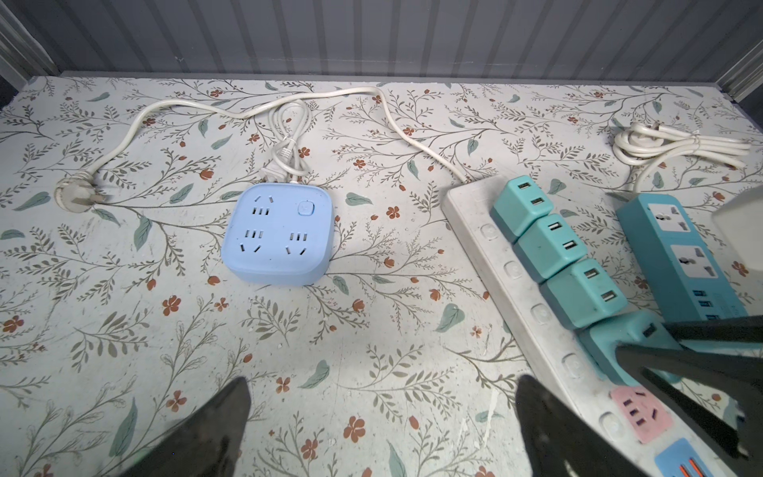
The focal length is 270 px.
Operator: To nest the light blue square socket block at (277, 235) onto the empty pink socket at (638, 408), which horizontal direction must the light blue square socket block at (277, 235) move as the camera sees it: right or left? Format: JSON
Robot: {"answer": "right"}
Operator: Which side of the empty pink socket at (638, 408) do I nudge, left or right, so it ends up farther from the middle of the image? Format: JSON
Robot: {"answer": "left"}
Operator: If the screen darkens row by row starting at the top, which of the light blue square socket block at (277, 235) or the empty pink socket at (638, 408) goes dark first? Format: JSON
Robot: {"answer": "the light blue square socket block"}
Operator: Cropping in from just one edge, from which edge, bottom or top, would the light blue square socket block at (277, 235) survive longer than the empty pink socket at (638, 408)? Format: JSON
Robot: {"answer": "bottom"}
